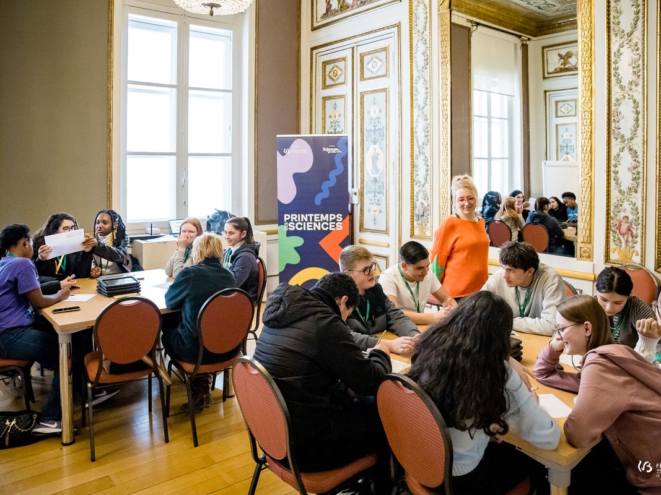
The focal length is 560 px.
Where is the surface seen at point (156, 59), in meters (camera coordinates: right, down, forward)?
(-1.95, -2.12, 6.28)

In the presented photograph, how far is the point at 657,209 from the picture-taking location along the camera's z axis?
154 inches

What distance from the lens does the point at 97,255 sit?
4584mm

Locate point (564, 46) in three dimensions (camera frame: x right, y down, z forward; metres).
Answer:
(1.83, -1.57, 4.37)

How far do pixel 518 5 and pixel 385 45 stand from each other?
5.30 feet

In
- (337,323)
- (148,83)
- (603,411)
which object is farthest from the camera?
(148,83)

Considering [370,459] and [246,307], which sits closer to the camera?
[370,459]

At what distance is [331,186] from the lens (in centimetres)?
611

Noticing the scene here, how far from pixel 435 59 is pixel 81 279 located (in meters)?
3.77

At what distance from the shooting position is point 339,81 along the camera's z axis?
6574mm

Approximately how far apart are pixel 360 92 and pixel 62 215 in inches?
136

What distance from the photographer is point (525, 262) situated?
9.81 ft

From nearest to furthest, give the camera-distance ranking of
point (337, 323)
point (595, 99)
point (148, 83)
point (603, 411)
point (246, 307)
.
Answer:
point (603, 411), point (337, 323), point (246, 307), point (595, 99), point (148, 83)

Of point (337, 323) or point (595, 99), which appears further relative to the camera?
point (595, 99)

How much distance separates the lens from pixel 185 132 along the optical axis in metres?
6.52

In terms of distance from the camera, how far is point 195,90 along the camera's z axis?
6563 mm

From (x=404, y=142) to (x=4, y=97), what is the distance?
3.84 m

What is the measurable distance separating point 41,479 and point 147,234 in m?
3.70

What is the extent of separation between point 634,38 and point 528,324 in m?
2.38

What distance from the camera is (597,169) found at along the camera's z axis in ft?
13.8

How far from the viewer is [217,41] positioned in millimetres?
6718

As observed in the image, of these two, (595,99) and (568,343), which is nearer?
(568,343)

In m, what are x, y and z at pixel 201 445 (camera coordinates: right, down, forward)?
(-0.76, 1.16, 3.28)
